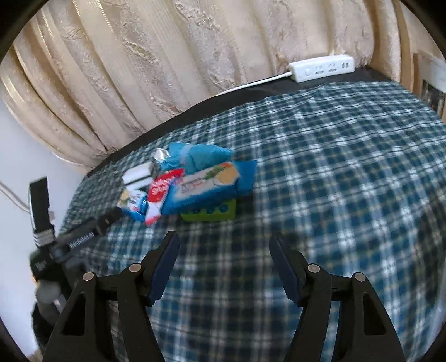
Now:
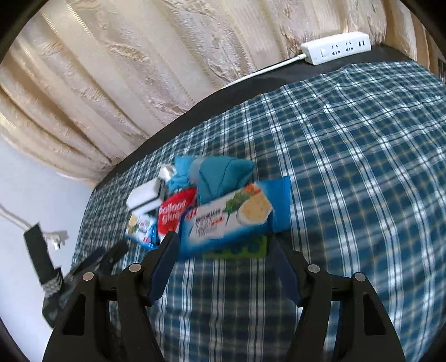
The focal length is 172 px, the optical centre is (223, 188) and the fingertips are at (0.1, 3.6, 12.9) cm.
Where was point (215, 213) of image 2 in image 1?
[197, 180]
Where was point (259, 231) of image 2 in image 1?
[228, 190]
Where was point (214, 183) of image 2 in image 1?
[199, 161]
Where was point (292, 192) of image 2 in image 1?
[259, 173]
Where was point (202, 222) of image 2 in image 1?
[186, 185]
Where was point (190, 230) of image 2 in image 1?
[176, 191]
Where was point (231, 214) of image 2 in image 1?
[208, 180]
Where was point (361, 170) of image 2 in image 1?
[317, 159]
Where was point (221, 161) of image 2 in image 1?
[207, 147]
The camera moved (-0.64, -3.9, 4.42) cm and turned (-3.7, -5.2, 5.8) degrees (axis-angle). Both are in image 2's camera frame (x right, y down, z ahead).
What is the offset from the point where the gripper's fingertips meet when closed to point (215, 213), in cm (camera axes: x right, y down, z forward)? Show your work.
In image 1: (197, 180)
Lens distortion: small
Without the rotation = (197, 180) rotated by (3.7, 5.2, -5.8) degrees = (211, 171)
Shift in y = 171 - 213 = -42 px
Pixels from centre = 171 - 188 = -17 px
Depth = (focal length * move down - pixels from centre * move ahead) / shift = (172 * (-3.9) - (-17) * 4.42) / (-42) = (-670.8 - (-75.14)) / (-42) = -595.66 / (-42) = 14.2 cm
Right of the camera = (x - centre x) * depth / focal length = (215 - 223) * 14.2 / 172 = -0.7 cm
Down from the camera = (y - centre y) * depth / focal length = (213 - 188) * 14.2 / 172 = 2.1 cm
From the fingertips = (right, down, depth) - fingertips = (-0.7, 2.1, 14.2) - (0.1, 3.6, 12.9) = (-0.8, -1.5, 1.3) cm
Between the fingers? no
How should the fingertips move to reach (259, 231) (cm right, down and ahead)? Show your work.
In image 1: (228, 190)
Lens distortion: small
Without the rotation = (228, 190) rotated by (3.7, 5.2, -5.8) degrees = (243, 178)
Shift in y = 178 - 231 = -53 px
Pixels from centre = 178 - 188 = -10 px
Depth = (focal length * move down - pixels from centre * move ahead) / shift = (172 * (-3.9) - (-10) * 4.42) / (-53) = (-670.8 - (-44.2)) / (-53) = -626.6 / (-53) = 11.8 cm
Right of the camera: about 2.5 cm
Down from the camera: about 3.1 cm
From the fingertips = (right, down, depth) - fingertips = (2.5, 3.1, 11.8) - (0.1, 3.6, 12.9) = (2.4, -0.5, -1.1) cm
Between the fingers? maybe
